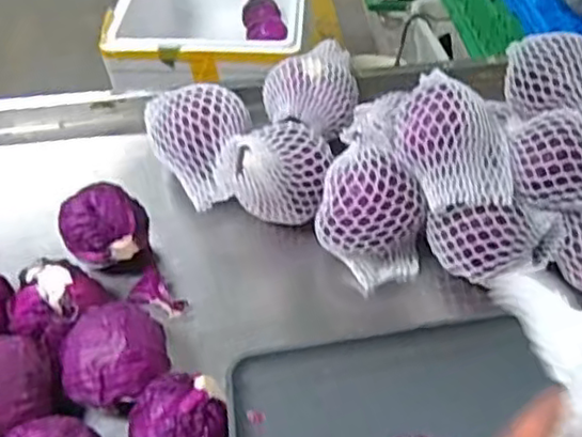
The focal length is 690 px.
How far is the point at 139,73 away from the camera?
5.130ft

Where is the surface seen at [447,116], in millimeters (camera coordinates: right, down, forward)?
(180, -116, 767)

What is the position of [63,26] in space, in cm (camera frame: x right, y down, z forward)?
(-79.4, -68.3, 255.5)

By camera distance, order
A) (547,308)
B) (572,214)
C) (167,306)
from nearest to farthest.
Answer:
(547,308) < (572,214) < (167,306)

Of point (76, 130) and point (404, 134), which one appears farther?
point (76, 130)

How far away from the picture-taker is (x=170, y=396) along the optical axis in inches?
25.50

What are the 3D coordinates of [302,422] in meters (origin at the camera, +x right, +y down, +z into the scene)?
(0.012, 0.176, 0.597)

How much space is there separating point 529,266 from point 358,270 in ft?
0.671

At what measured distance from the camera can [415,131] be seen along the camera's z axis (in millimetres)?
787

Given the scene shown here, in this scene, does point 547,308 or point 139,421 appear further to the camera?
point 139,421

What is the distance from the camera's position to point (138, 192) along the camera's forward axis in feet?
3.158

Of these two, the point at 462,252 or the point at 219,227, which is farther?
the point at 219,227

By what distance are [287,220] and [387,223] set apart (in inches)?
5.49

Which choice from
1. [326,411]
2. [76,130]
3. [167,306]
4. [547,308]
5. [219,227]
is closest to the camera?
[547,308]

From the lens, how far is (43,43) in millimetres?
2438

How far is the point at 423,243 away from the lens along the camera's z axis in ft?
2.817

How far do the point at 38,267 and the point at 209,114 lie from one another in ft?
0.898

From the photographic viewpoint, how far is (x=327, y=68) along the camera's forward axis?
37.49 inches

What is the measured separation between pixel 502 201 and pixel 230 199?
1.165 feet

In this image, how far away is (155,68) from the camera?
1.554 metres

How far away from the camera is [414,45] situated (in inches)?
64.93

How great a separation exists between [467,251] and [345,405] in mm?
269

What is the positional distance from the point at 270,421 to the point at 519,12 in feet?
3.004
